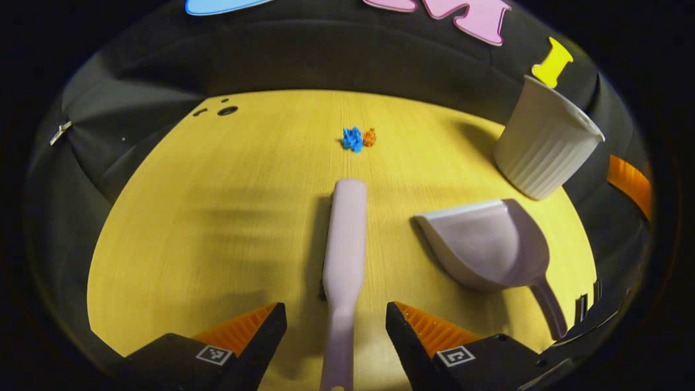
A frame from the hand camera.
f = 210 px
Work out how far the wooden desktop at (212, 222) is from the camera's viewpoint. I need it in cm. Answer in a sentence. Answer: From the lens, the wooden desktop at (212, 222) is about 22.0 cm away.
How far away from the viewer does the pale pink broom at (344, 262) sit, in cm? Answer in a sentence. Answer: Along the camera's viewing axis, the pale pink broom at (344, 262) is 15.7 cm out.
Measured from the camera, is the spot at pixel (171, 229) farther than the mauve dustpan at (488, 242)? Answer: nope
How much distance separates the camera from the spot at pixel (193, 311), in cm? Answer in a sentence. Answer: Relative to the camera, the spot at pixel (193, 311) sits at a depth of 14.1 cm.
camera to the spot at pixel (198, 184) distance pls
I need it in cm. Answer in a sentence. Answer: The spot at pixel (198, 184) has a depth from the camera of 25.9 cm.
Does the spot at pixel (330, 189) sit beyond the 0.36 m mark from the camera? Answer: nope
